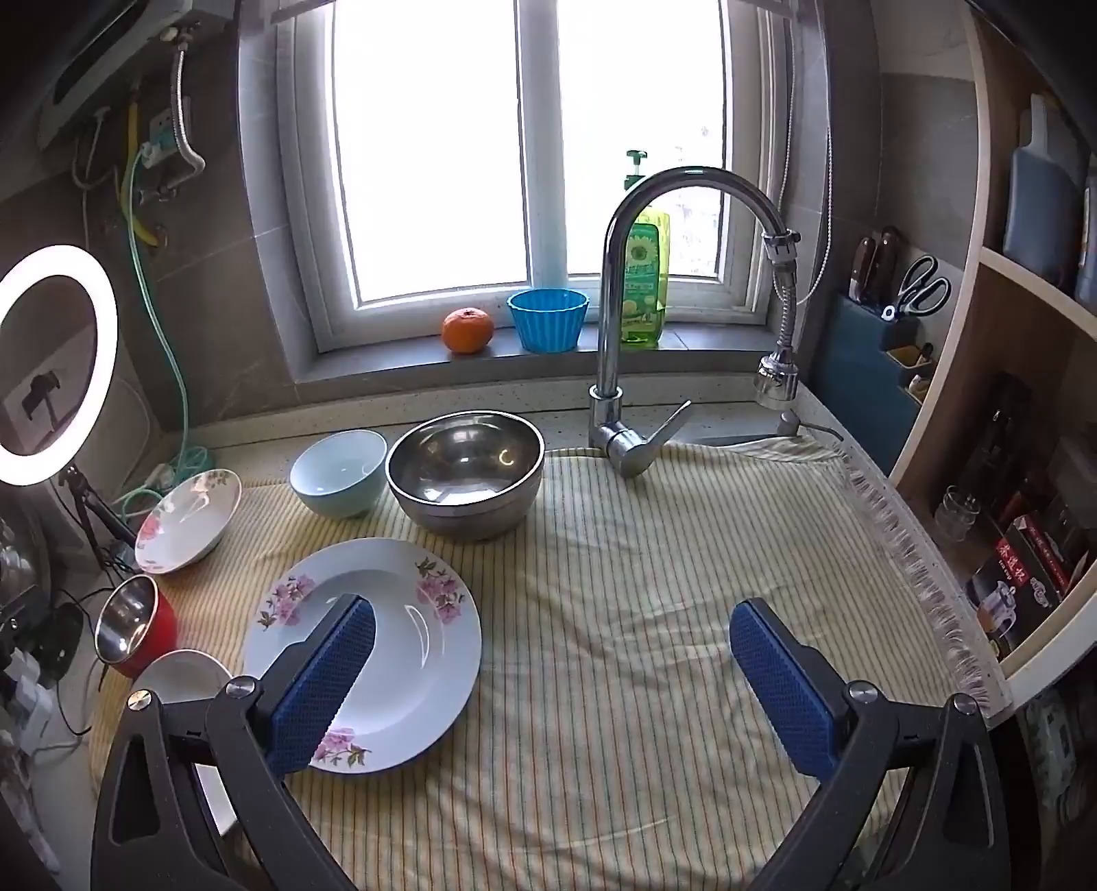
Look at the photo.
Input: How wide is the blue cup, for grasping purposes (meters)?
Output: 0.092
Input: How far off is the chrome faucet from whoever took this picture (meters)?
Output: 0.418
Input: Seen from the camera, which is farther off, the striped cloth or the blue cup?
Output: blue cup
